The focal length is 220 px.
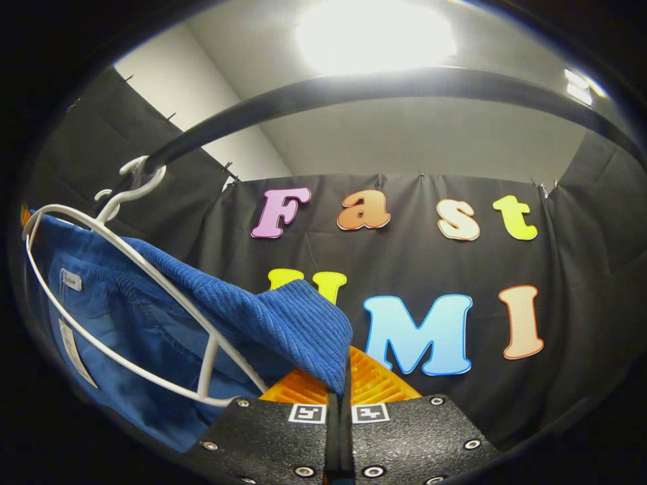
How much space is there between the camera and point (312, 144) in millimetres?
2448

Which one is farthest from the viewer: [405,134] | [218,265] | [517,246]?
[405,134]

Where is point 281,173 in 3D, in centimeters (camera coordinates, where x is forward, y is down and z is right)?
(281.9, -108.2, -59.5)

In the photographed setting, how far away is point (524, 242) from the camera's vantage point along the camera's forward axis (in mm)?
580

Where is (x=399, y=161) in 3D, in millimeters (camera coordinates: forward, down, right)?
(2357, -1137, 907)

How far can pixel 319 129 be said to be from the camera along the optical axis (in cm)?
220.4

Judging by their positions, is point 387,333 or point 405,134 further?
point 405,134

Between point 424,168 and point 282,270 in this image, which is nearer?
point 282,270

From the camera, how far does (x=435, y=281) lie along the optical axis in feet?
2.162

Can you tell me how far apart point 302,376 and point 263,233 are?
95.8 cm

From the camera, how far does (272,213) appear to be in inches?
41.59

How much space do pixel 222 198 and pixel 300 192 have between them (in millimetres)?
541

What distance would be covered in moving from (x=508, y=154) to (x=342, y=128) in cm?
202.6

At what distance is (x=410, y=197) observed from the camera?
0.897m

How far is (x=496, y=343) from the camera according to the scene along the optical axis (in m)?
0.436

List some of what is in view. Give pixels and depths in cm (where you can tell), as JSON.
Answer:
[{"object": "black rail", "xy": [379, 87]}, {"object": "blue ribbed garment", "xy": [285, 323], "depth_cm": 10.8}, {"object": "white hanger", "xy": [130, 303]}]

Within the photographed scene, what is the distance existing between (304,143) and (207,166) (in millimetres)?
1600

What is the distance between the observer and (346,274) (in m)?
0.785
